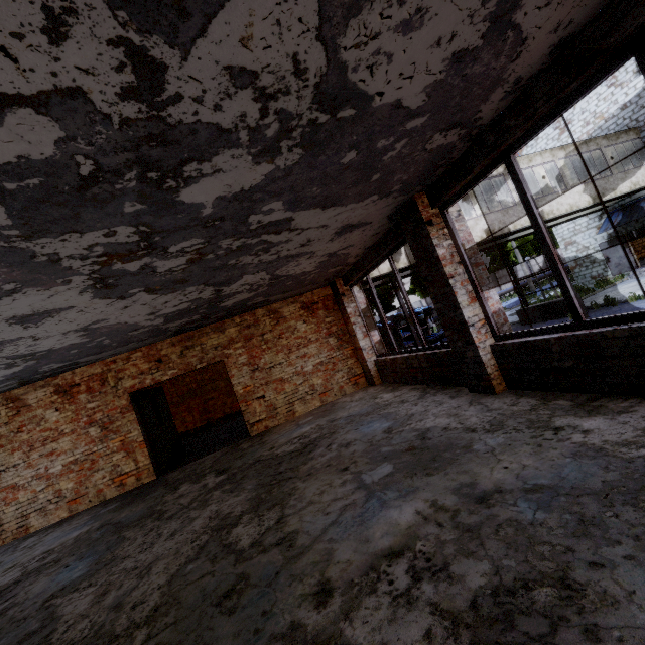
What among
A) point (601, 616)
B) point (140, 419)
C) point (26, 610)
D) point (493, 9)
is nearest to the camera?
point (601, 616)

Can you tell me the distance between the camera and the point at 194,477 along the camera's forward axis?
662cm

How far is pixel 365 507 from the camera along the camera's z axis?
3037 mm

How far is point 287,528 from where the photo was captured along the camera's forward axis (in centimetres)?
319

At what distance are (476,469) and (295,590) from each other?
1825 mm

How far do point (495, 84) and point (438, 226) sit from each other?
2110 mm

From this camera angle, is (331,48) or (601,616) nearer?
(601,616)

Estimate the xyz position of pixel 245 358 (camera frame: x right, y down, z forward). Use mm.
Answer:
(-2122, 985, 8875)

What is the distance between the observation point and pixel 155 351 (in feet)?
27.5

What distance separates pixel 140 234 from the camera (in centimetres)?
314

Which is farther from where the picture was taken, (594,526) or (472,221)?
(472,221)

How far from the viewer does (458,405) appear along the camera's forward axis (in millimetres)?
4844

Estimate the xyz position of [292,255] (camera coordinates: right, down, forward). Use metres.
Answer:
(-0.51, -1.16, 5.57)

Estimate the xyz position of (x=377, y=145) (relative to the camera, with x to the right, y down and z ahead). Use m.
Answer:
(0.54, -1.74, 3.18)

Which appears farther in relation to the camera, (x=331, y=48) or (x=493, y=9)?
(x=493, y=9)

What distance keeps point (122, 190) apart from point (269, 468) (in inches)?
177

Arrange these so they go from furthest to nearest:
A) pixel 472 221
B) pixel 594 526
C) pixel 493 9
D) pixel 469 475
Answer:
pixel 472 221 > pixel 469 475 > pixel 493 9 > pixel 594 526

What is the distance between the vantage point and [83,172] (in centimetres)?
215

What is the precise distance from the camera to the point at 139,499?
652 cm

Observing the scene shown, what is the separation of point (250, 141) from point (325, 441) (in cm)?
469

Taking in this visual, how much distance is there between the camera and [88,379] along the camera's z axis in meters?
7.94

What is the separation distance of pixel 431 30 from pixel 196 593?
4.57m

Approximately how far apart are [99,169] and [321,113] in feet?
5.33
